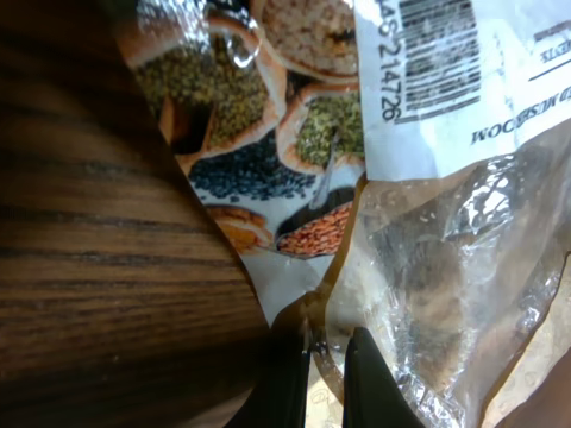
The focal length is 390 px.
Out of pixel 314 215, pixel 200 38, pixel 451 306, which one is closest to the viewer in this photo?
pixel 200 38

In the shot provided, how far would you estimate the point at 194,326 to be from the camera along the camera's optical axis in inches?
3.01

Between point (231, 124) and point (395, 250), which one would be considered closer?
point (231, 124)

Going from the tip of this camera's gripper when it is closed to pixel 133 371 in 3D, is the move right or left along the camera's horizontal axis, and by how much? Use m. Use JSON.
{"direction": "left", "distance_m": 0.032}

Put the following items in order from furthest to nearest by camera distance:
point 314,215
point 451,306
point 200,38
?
point 451,306 > point 314,215 > point 200,38

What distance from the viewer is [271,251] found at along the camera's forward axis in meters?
0.08

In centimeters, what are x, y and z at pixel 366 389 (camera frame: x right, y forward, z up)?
(1.4, 6.3, -2.9)

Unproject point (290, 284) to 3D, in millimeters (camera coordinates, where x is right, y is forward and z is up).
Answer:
(1, 83, -15)

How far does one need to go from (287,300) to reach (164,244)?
3.1 cm

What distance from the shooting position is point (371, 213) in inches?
3.18

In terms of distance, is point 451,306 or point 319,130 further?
point 451,306

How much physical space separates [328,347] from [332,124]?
5.3 centimetres

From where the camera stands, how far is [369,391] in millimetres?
62

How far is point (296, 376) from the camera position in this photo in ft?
0.23

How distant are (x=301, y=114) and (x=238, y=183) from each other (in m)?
0.02

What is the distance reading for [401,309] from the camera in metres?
0.10

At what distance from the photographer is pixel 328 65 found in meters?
0.06

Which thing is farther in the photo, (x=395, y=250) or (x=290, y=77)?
(x=395, y=250)

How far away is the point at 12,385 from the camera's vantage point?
61 mm

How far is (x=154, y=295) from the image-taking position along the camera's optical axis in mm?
70

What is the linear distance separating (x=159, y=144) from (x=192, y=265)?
0.075 ft

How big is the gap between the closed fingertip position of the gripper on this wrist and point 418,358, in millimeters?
36

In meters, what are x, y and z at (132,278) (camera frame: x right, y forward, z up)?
(-0.026, 0.066, -0.011)

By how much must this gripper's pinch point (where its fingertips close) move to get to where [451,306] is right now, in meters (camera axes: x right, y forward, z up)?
(0.042, 0.010, 0.008)

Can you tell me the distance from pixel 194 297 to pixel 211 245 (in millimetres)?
11
